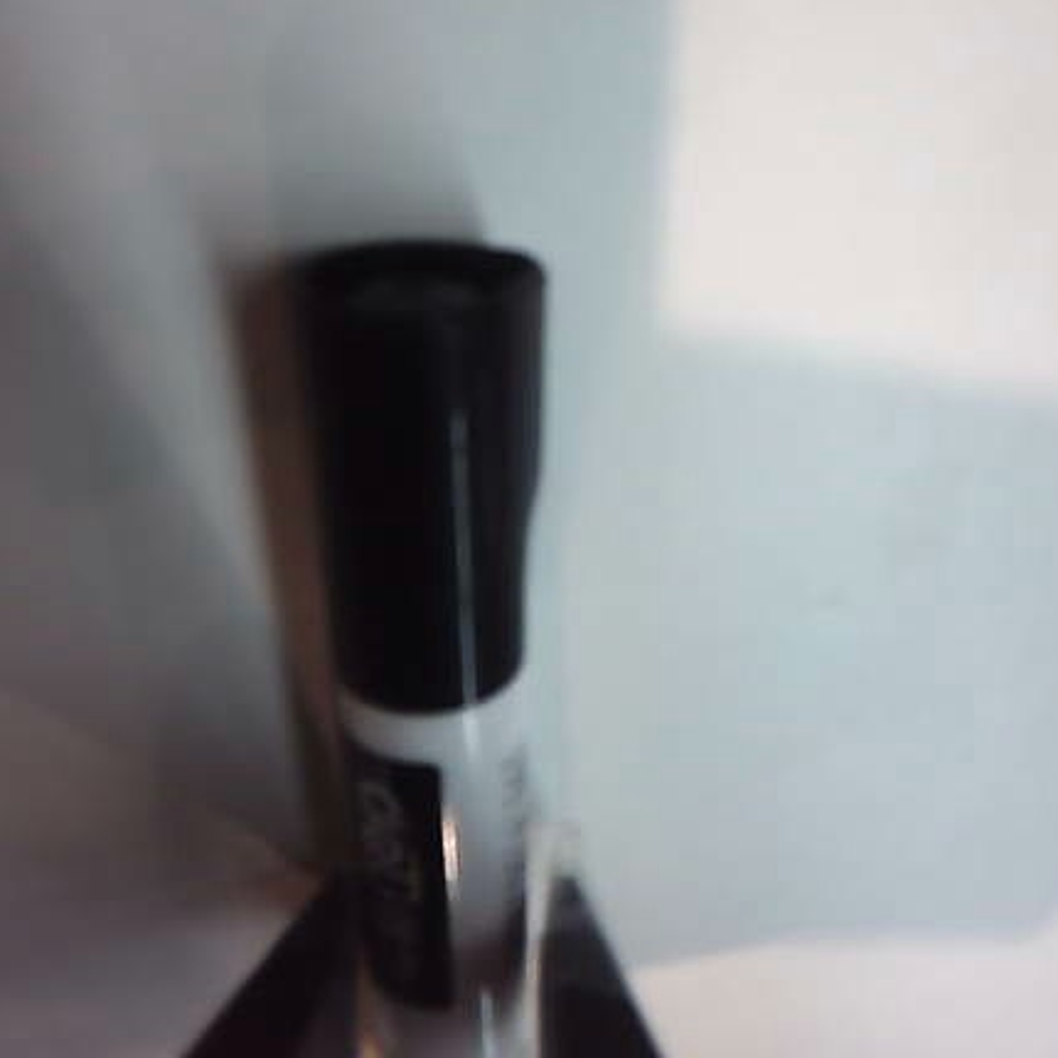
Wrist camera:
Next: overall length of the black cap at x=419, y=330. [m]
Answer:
about 0.034 m
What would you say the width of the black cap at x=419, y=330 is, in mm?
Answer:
about 15 mm
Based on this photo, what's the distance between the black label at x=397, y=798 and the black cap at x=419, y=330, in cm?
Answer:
about 3.8 cm
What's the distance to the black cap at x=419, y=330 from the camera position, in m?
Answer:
about 0.069 m
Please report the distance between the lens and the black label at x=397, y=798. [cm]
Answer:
about 8.6 cm
